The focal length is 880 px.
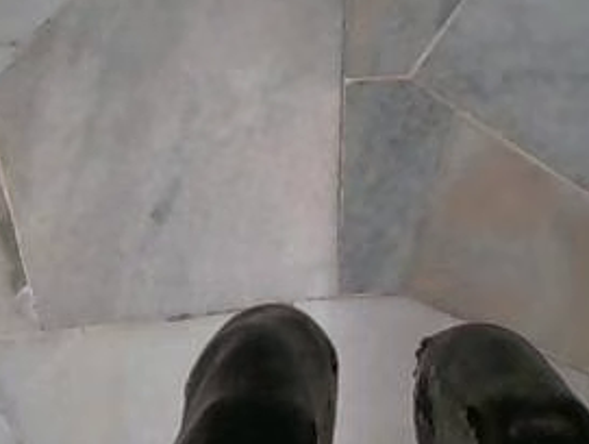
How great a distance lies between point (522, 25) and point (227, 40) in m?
0.234

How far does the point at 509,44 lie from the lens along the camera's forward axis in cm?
69.3

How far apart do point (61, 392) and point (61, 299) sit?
0.072 m

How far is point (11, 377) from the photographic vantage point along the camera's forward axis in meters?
0.660

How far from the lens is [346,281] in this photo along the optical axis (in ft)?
2.163

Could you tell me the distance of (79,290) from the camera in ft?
2.208

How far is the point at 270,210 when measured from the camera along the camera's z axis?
676 millimetres

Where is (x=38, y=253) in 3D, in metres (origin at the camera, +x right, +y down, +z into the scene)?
(-0.199, 0.025, 0.682)

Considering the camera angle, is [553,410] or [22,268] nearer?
[553,410]

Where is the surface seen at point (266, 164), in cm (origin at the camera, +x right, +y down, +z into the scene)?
(-2.2, -4.4, 68.5)

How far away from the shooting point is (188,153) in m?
0.692

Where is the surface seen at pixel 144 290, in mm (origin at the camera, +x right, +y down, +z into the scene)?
(-115, 53, 669)

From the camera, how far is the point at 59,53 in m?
0.718

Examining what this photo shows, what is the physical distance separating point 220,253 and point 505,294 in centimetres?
21.9

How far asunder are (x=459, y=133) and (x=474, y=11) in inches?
3.98

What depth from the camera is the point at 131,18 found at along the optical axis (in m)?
0.720

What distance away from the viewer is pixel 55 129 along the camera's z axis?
70.4 centimetres

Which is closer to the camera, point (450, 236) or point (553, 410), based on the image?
point (553, 410)

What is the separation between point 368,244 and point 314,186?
6.2 centimetres

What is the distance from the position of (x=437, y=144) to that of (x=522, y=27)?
0.118 metres

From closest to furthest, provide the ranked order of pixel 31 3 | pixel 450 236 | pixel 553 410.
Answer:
pixel 553 410 < pixel 450 236 < pixel 31 3

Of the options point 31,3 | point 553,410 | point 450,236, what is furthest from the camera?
point 31,3

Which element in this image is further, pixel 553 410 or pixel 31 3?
pixel 31 3
